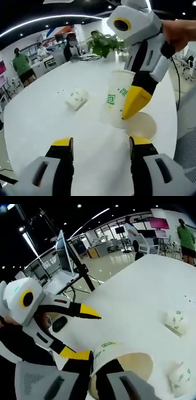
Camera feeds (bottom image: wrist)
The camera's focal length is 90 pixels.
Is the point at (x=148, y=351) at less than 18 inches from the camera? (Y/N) Y
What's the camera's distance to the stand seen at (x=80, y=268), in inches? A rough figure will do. 20 inches
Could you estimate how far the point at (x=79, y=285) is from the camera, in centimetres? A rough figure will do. 249 centimetres
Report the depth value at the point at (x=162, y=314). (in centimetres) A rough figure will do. 25 centimetres
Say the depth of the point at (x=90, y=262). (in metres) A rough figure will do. 4.05 metres
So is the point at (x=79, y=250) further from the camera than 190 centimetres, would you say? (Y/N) Y
